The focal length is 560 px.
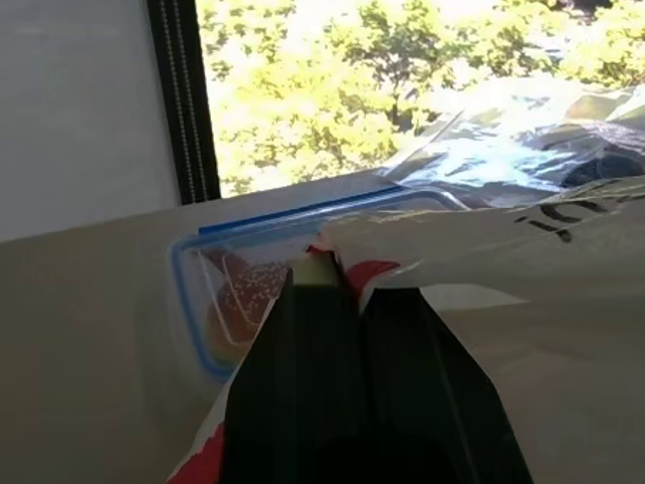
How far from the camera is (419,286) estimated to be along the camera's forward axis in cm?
8.3

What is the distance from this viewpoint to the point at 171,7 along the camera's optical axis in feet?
1.96

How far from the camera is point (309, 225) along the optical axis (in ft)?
1.23

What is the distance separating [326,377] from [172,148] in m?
0.65

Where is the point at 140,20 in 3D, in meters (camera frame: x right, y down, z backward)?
(-0.205, -0.250, -0.615)

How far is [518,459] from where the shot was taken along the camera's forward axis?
6.3 centimetres

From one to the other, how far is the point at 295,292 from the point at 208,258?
0.900ft

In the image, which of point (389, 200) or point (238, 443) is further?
point (389, 200)

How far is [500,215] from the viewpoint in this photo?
0.325 ft

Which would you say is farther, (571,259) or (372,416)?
(571,259)

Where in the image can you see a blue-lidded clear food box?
(245, 285)

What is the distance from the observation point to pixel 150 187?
28.00 inches

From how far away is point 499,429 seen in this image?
65 millimetres

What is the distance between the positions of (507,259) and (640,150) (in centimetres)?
52.7

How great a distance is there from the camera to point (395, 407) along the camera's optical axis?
0.06 metres

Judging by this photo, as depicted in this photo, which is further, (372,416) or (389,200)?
(389,200)

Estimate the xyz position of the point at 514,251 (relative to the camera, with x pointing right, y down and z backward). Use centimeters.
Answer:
(3.0, 0.1, -9.0)
